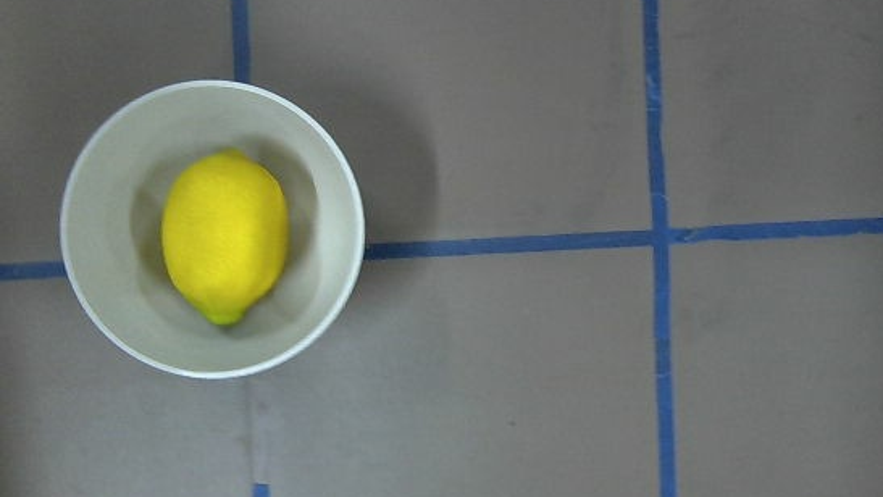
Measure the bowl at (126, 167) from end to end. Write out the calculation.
Actual size ≈ 15.0 cm
Endpoints: (60, 229), (364, 229)
Apparent size = 364 − 60 = 304 px
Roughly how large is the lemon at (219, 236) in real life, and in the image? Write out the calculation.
Actual size ≈ 7.6 cm
Endpoints: (173, 283), (275, 180)
Apparent size = √((275 − 173)² + (283 − 180)²) = 145 px
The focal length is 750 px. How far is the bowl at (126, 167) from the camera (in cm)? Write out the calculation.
Depth = focal length × actual size / apparent size = 750 × 15.0 / 304 = 37.0 cm
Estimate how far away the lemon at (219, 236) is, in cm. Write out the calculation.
Depth = focal length × actual size / apparent size = 750 × 7.6 / 145 = 39.3 cm
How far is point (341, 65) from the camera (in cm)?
44.5
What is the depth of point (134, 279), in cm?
40.7
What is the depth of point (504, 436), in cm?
45.5
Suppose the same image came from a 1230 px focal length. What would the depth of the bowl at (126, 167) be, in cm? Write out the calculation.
Depth = focal length × actual size / apparent size = 1230 × 15.0 / 304 = 60.7 cm
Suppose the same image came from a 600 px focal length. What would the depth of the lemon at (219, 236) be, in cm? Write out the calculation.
Depth = focal length × actual size / apparent size = 600 × 7.6 / 145 = 31.4 cm
